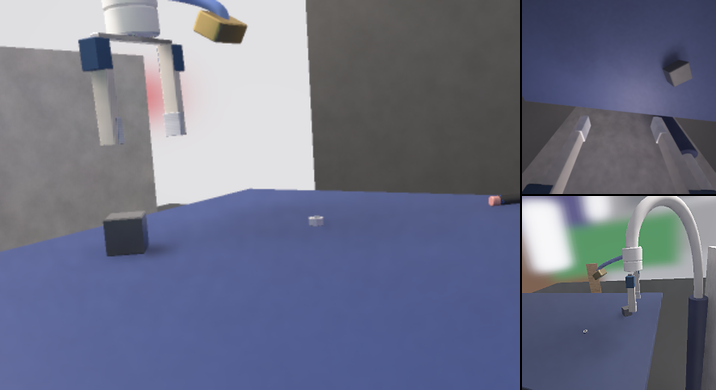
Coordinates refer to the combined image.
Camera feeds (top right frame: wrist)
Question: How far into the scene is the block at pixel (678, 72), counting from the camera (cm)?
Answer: 17.1 cm

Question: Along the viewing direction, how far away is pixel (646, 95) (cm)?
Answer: 24.3 cm

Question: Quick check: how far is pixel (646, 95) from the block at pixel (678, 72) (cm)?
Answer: 9.4 cm

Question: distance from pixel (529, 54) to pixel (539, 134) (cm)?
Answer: 243.9 cm

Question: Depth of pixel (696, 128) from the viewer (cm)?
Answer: 156.4 cm

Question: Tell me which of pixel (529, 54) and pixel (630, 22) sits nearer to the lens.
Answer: pixel (630, 22)

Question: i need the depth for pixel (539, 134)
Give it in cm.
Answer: 186.0 cm

